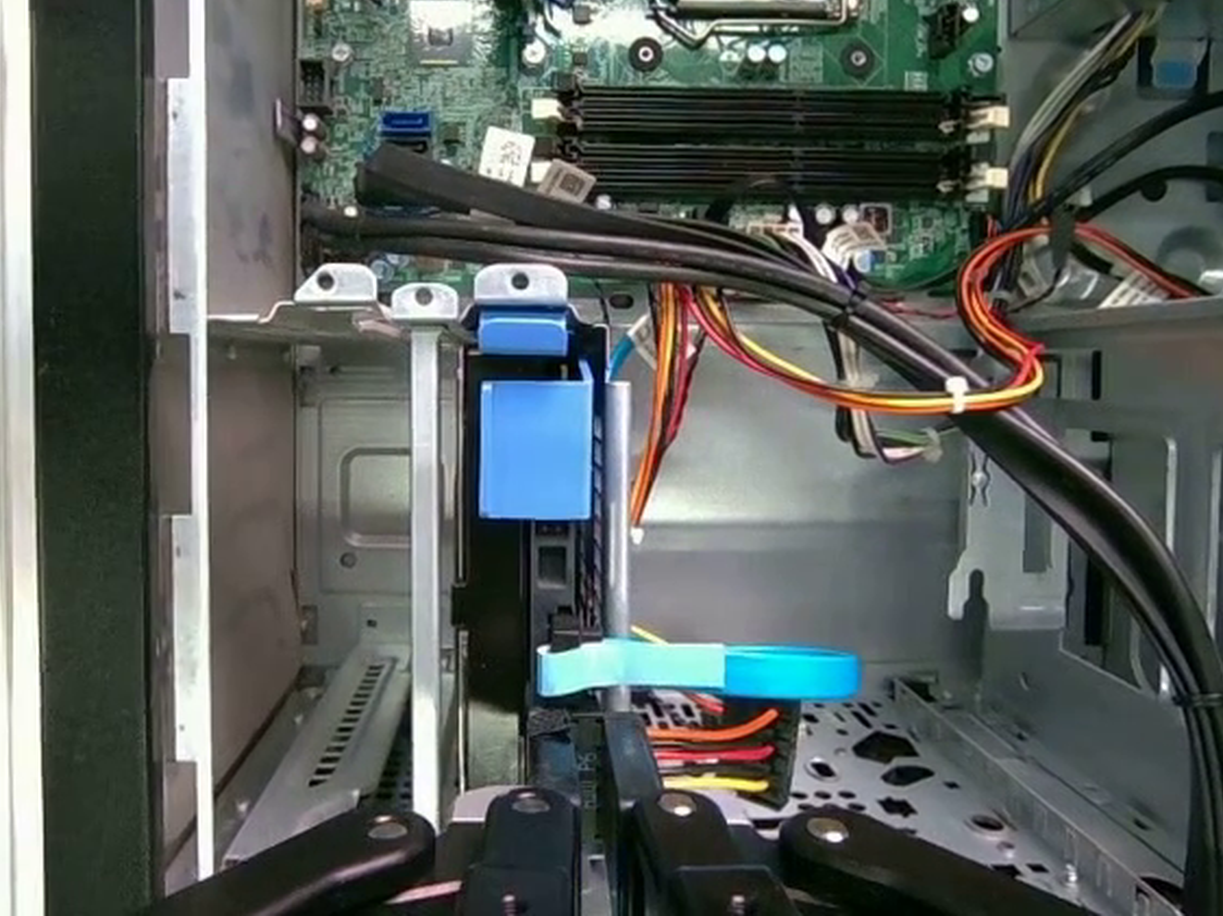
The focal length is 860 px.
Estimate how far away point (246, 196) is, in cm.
25.1
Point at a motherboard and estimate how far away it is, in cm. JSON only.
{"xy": [669, 44], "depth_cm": 29.8}
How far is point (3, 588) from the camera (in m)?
0.32
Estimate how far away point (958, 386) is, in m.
0.22
